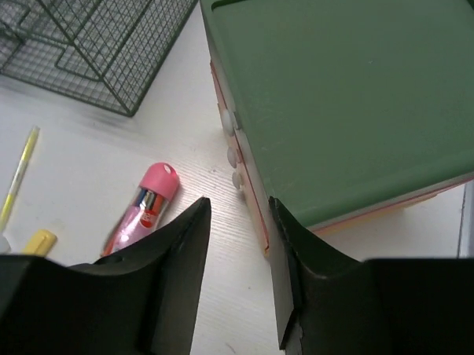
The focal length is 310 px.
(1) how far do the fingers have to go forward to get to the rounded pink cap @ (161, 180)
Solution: about 5.7 inches
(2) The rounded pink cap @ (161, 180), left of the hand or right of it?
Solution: left
